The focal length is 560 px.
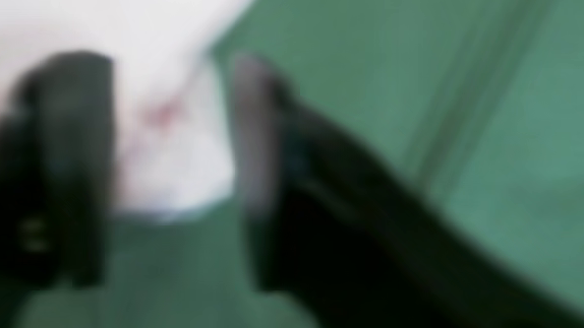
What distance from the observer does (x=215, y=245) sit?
175 millimetres

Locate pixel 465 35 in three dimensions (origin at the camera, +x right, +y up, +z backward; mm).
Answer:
(53, 42, -192)

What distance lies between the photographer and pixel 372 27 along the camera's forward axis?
18.4 centimetres

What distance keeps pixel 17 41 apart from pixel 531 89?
0.161 meters

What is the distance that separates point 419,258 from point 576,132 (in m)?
0.155

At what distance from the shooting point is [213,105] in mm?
165

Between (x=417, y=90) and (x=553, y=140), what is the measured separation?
48 millimetres

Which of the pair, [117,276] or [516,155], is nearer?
[117,276]

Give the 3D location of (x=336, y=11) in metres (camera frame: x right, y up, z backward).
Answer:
(0.013, 0.048, -0.181)

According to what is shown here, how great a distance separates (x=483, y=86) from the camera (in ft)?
0.639

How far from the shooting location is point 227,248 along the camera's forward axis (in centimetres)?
17.6

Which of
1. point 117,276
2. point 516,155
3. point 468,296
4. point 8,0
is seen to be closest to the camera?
point 468,296

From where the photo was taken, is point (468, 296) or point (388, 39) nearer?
point (468, 296)

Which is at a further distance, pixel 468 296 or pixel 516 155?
pixel 516 155

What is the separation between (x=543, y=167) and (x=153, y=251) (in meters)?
0.129

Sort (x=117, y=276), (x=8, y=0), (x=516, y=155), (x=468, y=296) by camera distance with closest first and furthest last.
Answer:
1. (x=468, y=296)
2. (x=8, y=0)
3. (x=117, y=276)
4. (x=516, y=155)

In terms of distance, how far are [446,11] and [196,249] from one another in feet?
0.359

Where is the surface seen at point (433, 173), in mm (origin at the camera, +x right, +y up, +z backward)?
(43, -3, -193)

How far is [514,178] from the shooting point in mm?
200

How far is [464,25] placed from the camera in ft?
0.628

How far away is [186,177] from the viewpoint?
169mm

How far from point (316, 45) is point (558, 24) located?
79 mm

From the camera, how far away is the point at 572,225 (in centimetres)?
20.7
